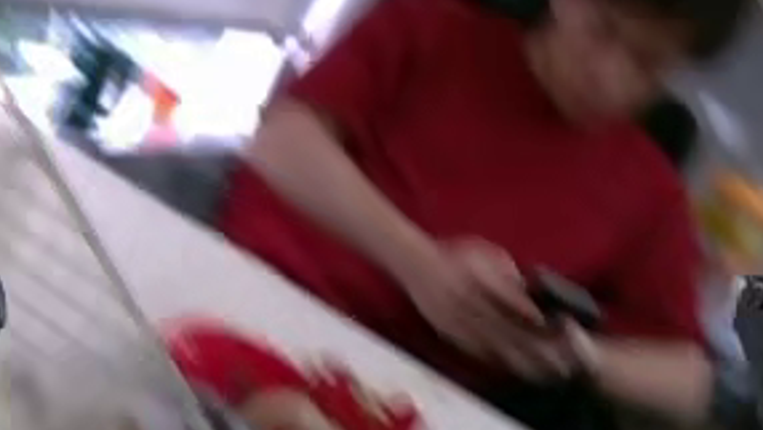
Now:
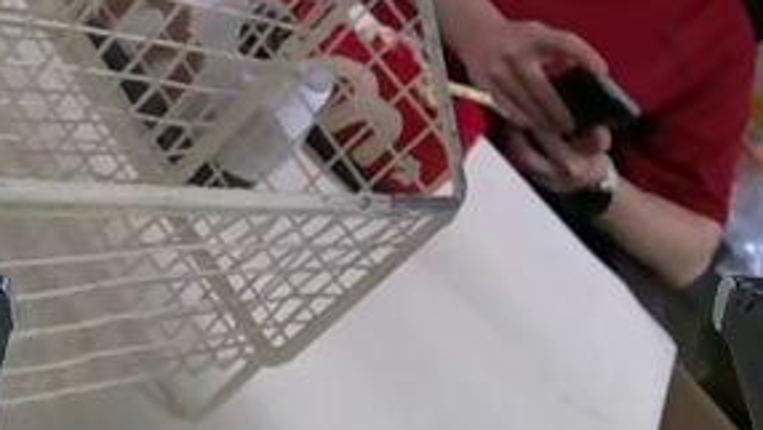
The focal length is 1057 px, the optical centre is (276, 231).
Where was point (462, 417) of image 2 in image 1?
out of view
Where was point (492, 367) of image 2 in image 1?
out of view
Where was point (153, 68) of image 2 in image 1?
out of view
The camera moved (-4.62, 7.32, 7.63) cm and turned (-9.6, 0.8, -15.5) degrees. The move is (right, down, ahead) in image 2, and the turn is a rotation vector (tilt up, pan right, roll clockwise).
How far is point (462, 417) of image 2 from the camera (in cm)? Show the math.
Match in image 1: out of view, so can't triangulate
Depth by eye ≈ 42.8 cm
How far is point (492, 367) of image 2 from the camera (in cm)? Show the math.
Match in image 1: out of view, so can't triangulate
Depth by eye ≈ 48.4 cm
